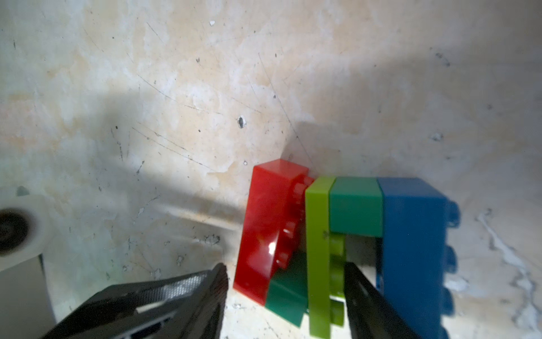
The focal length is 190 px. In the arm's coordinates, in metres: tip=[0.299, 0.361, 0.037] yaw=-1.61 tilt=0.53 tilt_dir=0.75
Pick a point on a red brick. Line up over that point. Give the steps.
Red brick: pixel (264, 228)
Going straight down, the gripper lands at: (280, 273)
Offset right in the image ≈ -0.007 m
Offset up in the image ≈ 0.022 m
Image right, in the arm's axes = (cos(yaw), sin(yaw)) = (cos(-1.61), sin(-1.61)) = (-0.039, -0.999)
Image up, in the arm's axes = (-sin(yaw), cos(yaw)) = (0.999, -0.039)
Move = offset right × image right + offset up × image up = -0.007 × (-0.039, -0.999) + 0.022 × (0.999, -0.039) = (0.022, 0.006) m
Goal = tip + move = (0.299, 0.361) + (0.022, 0.006) = (0.321, 0.367) m
Distance to move = √(0.022² + 0.006²) = 0.023 m
Lined up to begin with (within 0.02 m)? 0.023 ≥ 0.02, so no
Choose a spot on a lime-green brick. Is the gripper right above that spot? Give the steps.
Lime-green brick: pixel (318, 249)
Going straight down, the gripper lands at: (280, 273)
Offset right in the image ≈ 0.020 m
Offset up in the image ≈ 0.019 m
Image right, in the arm's axes = (cos(yaw), sin(yaw)) = (cos(-1.61), sin(-1.61)) = (-0.039, -0.999)
Image up, in the arm's axes = (-sin(yaw), cos(yaw)) = (0.999, -0.039)
Move = offset right × image right + offset up × image up = 0.020 × (-0.039, -0.999) + 0.019 × (0.999, -0.039) = (0.018, -0.021) m
Goal = tip + move = (0.299, 0.361) + (0.018, -0.021) = (0.317, 0.340) m
Distance to move = √(0.018² + (-0.021)²) = 0.028 m
Lined up (within 0.02 m)? 0.028 ≥ 0.02, so no
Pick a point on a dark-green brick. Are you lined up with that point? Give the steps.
Dark-green brick: pixel (356, 205)
Going straight down, the gripper lands at: (280, 273)
Offset right in the image ≈ 0.034 m
Offset up in the image ≈ 0.038 m
Image right, in the arm's axes = (cos(yaw), sin(yaw)) = (cos(-1.61), sin(-1.61)) = (-0.039, -0.999)
Image up, in the arm's axes = (-sin(yaw), cos(yaw)) = (0.999, -0.039)
Move = offset right × image right + offset up × image up = 0.034 × (-0.039, -0.999) + 0.038 × (0.999, -0.039) = (0.037, -0.035) m
Goal = tip + move = (0.299, 0.361) + (0.037, -0.035) = (0.336, 0.326) m
Distance to move = √(0.037² + (-0.035)²) = 0.051 m
Lined up (within 0.02 m)? 0.051 ≥ 0.02, so no
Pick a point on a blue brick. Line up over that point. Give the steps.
Blue brick: pixel (416, 249)
Going straight down, the gripper lands at: (280, 273)
Offset right in the image ≈ 0.053 m
Offset up in the image ≈ 0.026 m
Image right, in the arm's axes = (cos(yaw), sin(yaw)) = (cos(-1.61), sin(-1.61)) = (-0.039, -0.999)
Image up, in the arm's axes = (-sin(yaw), cos(yaw)) = (0.999, -0.039)
Move = offset right × image right + offset up × image up = 0.053 × (-0.039, -0.999) + 0.026 × (0.999, -0.039) = (0.024, -0.054) m
Goal = tip + move = (0.299, 0.361) + (0.024, -0.054) = (0.323, 0.307) m
Distance to move = √(0.024² + (-0.054)²) = 0.059 m
Lined up to begin with (within 0.02 m)? 0.059 ≥ 0.02, so no
